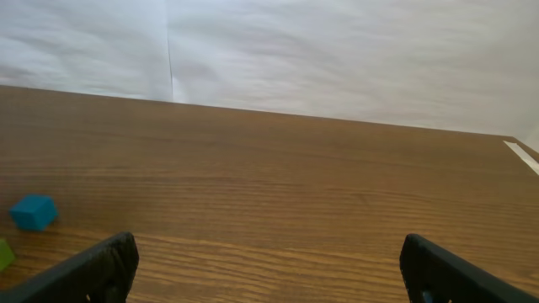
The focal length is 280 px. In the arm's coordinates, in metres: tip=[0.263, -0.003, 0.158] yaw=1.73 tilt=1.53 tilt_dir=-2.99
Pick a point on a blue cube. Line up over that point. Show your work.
Blue cube: pixel (34, 211)
Where the gripper would land: below the image
Error right in the image ≈ -0.240 m
Error up in the image ≈ 0.145 m
Image right, in the arm's axes = (cos(yaw), sin(yaw)) = (cos(1.73), sin(1.73)) = (-0.159, 0.987)
Image up, in the arm's axes = (-sin(yaw), cos(yaw)) = (-0.987, -0.159)
Move = error right · image right + error up · image up = -0.240 · (-0.159, 0.987) + 0.145 · (-0.987, -0.159) = (-0.105, -0.260) m
Goal = tip + move = (0.263, -0.003) + (-0.105, -0.260) = (0.158, -0.263) m
Length of the move = √((-0.105)² + (-0.260)²) = 0.280 m
Lined up before moving (within 0.02 m)? 0.280 ≥ 0.02, so no
